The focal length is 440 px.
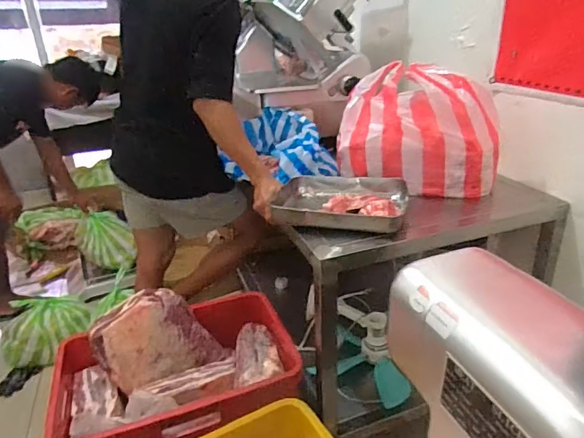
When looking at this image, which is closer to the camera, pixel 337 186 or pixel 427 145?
pixel 427 145

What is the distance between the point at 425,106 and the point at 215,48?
1.990 feet

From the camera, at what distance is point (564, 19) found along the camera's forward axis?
39.33 inches

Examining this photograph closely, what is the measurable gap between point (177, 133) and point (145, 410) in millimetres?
814

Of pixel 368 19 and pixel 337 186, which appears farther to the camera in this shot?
pixel 368 19

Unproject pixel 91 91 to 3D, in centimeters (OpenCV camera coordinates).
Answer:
(-95.9, -61.4, 220.8)

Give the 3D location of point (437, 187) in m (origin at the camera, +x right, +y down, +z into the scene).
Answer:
(0.370, -0.081, 1.101)

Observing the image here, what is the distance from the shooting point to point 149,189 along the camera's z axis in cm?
150.0

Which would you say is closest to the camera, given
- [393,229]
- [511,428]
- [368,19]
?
[511,428]

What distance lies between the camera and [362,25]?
191.2 cm

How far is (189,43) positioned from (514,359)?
1.157 meters

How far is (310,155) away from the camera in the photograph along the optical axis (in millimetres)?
1224

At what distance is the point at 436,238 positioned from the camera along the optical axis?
116.1cm

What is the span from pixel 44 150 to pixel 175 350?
5.189 ft

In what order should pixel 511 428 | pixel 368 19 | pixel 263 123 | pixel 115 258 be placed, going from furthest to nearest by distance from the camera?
pixel 115 258 → pixel 368 19 → pixel 263 123 → pixel 511 428

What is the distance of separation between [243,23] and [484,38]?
881 millimetres

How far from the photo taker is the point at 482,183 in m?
1.089

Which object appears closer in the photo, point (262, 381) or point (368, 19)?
point (262, 381)

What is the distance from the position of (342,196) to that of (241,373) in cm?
47.9

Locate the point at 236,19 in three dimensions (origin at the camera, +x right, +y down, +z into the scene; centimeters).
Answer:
(-15.2, -55.7, 124.9)

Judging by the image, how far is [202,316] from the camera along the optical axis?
3.936ft

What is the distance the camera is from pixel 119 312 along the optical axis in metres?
1.099

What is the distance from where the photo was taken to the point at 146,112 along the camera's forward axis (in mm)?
1420
